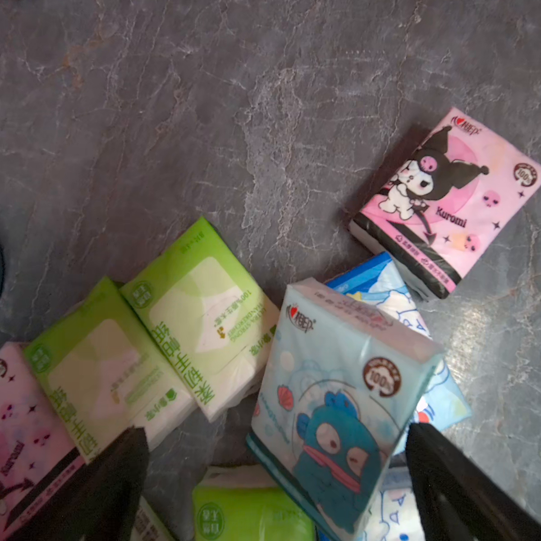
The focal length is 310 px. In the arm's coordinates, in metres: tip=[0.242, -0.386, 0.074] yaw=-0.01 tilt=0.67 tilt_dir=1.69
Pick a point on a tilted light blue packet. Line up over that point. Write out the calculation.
Tilted light blue packet: pixel (334, 397)
Spot straight below the gripper: (283, 422)
Offset right in the image ≈ 0.018 m
Offset up in the image ≈ 0.011 m
Image right, in the arm's axes = (cos(yaw), sin(yaw)) = (cos(-0.01), sin(-0.01)) = (1.000, -0.010)
Image up, in the arm's axes = (-sin(yaw), cos(yaw)) = (0.010, 1.000)
Move = offset right · image right + offset up · image up = 0.018 · (1.000, -0.010) + 0.011 · (0.010, 1.000) = (0.018, 0.011) m
Goal = tip + move = (0.242, -0.386) + (0.018, 0.011) = (0.260, -0.375) m
Length of the move = √(0.018² + 0.011²) = 0.021 m
Lined up before the move (within 0.02 m)? 0.021 ≥ 0.02, so no
